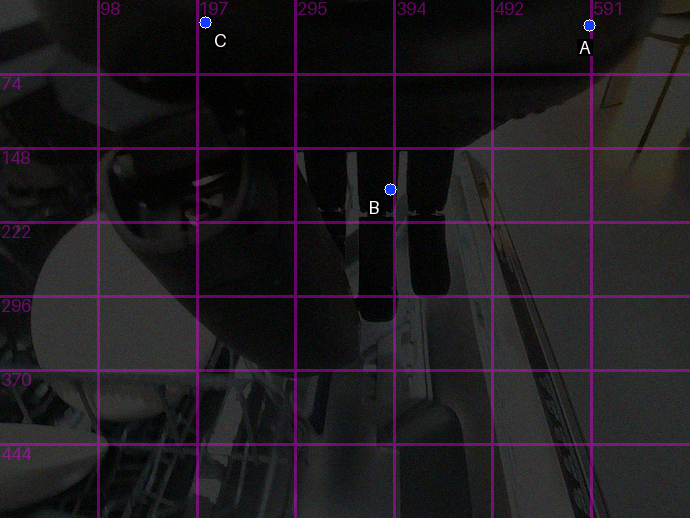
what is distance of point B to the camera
Looking through the camera, point B is about 14 cm away.
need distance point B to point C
Going straight from point B to point C covers 10 cm.
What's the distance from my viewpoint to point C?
The distance from the camera to point C is 4 cm.
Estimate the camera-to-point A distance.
Point A is at a depth of 4 cm.
